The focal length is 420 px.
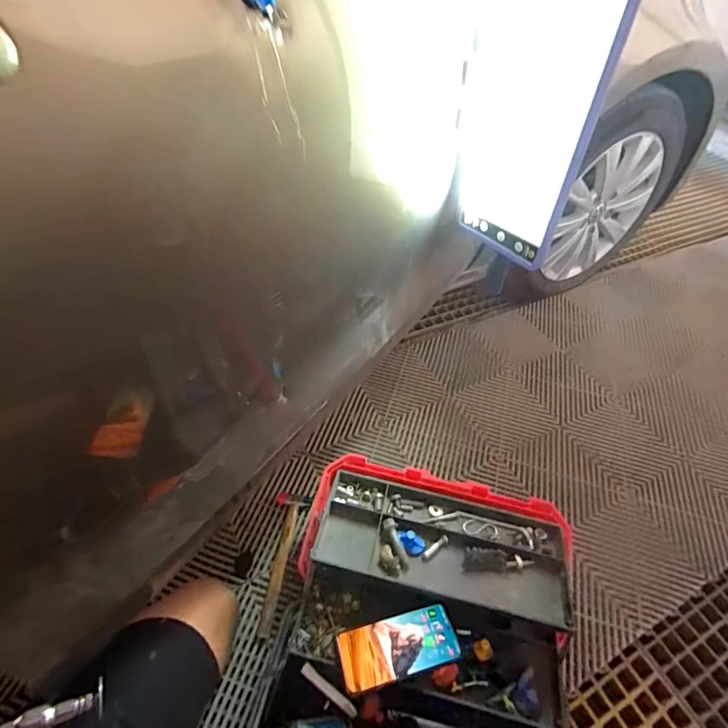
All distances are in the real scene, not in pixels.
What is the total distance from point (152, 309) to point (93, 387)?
0.480ft

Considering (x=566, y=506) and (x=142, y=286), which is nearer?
(x=142, y=286)

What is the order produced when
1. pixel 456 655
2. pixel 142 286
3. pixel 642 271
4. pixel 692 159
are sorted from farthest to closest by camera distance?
pixel 642 271 > pixel 692 159 > pixel 142 286 > pixel 456 655

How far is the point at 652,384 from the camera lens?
3.789ft

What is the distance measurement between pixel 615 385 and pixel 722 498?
34.0 cm

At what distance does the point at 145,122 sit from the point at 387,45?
0.349 m

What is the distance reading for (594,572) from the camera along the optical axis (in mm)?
812

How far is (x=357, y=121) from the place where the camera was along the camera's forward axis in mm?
704

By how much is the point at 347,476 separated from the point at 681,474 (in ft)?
2.623

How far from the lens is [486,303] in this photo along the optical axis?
4.646 feet

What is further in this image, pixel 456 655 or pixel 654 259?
pixel 654 259

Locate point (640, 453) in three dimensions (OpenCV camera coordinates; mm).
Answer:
(655, 213, 1001)

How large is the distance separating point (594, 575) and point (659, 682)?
17.9cm

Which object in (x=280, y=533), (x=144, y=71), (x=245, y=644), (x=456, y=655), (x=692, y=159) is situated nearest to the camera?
(x=144, y=71)

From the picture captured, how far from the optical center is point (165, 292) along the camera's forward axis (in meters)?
0.650

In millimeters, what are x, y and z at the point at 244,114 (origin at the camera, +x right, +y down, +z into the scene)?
(-137, -287, 487)

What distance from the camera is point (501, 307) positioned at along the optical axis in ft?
4.537

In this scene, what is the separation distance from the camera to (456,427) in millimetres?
1028

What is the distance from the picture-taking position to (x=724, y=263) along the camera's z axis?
1560 millimetres

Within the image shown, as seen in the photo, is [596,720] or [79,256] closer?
[79,256]

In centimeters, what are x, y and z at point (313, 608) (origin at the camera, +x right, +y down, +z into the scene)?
(-7.3, 35.2, 60.9)

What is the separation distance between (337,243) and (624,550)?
81.2 centimetres

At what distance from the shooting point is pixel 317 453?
3.150 ft
